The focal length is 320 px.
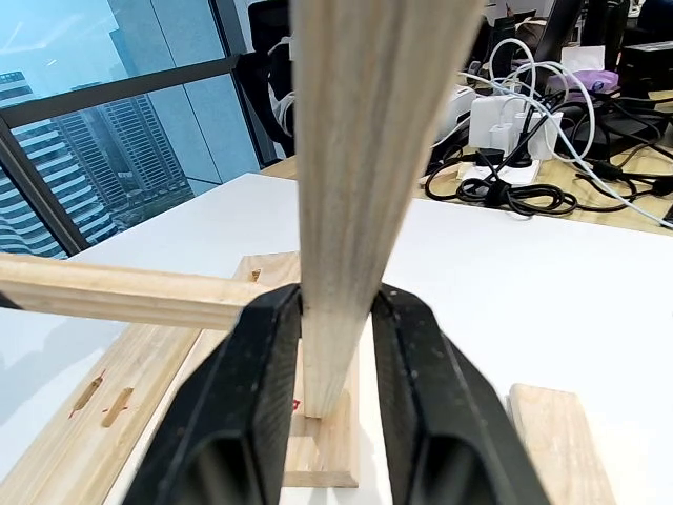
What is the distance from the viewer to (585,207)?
1.337 feet

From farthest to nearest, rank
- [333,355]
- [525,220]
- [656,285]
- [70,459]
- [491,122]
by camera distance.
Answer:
[491,122] > [525,220] > [656,285] > [70,459] > [333,355]

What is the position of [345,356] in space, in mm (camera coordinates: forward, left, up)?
(116, -3, -31)

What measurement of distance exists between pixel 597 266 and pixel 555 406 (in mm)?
189

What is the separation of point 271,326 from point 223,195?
63.3 centimetres

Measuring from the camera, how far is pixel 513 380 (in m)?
0.233

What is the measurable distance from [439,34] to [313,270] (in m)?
0.052

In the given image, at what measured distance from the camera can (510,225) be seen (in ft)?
1.283

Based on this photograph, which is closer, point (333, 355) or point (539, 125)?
point (333, 355)

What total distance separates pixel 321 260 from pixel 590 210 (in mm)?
471

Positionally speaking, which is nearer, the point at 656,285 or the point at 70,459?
the point at 70,459

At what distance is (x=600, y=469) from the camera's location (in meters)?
0.164

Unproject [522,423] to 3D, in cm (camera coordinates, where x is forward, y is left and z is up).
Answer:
(19.0, -11.0, -9.0)

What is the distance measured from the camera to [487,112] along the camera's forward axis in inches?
20.71

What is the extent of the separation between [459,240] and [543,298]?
0.392 ft

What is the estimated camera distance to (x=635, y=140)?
1.712ft

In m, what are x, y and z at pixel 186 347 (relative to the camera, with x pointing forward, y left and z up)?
(0.297, 0.139, -0.070)

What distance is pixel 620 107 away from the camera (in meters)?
0.588

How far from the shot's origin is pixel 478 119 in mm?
539

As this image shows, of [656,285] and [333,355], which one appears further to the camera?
[656,285]

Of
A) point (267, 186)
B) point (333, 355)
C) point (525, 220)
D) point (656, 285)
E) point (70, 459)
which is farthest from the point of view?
point (267, 186)

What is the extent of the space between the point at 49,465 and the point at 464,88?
749mm

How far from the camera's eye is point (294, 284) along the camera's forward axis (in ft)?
0.301
